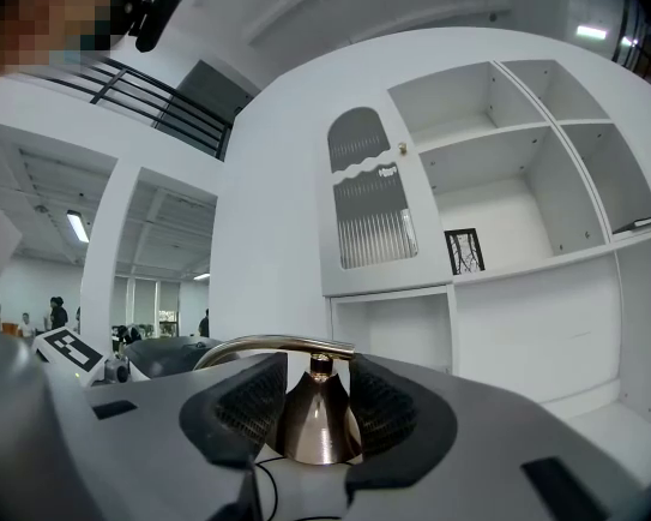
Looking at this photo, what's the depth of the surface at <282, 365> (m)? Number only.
0.09
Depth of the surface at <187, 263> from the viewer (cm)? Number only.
383
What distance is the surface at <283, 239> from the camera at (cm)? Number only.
96
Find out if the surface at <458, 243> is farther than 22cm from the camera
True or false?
True
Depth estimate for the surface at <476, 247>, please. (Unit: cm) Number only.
47
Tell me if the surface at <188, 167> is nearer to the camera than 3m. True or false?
True
